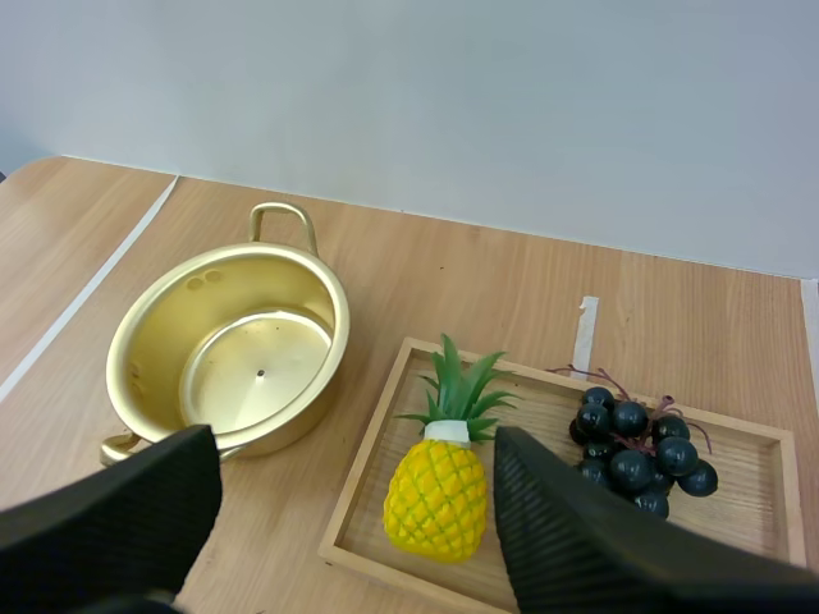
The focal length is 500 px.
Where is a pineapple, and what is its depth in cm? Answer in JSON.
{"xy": [437, 498], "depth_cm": 26.8}
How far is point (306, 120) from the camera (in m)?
0.43
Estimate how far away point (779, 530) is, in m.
0.29
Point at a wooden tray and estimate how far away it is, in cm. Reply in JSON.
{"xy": [751, 514], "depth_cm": 29.8}
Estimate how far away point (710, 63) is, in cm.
29.5
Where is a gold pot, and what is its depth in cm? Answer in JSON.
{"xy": [232, 346], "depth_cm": 41.1}
